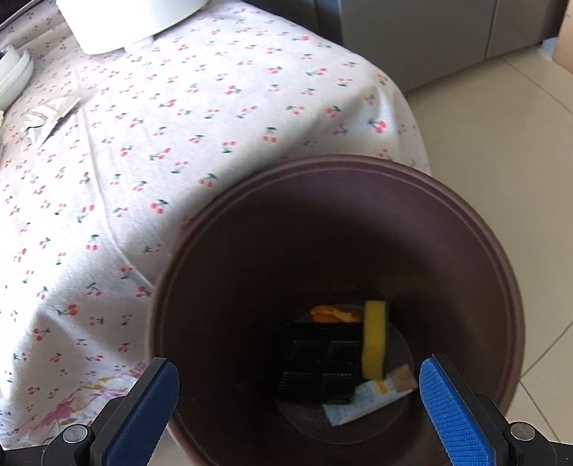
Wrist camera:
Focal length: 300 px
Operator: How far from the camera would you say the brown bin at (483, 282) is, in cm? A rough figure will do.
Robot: Close to 22cm.
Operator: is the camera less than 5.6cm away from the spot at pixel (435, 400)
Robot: Nope
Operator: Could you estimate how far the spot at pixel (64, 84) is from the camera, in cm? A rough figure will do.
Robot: About 41cm from the camera.
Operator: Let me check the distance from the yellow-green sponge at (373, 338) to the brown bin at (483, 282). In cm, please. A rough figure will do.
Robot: Estimated: 20cm.
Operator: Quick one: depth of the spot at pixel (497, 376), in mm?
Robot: The spot at pixel (497, 376) sits about 177mm away.
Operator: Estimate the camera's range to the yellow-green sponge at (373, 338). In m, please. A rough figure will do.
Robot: Estimated at 0.39m.
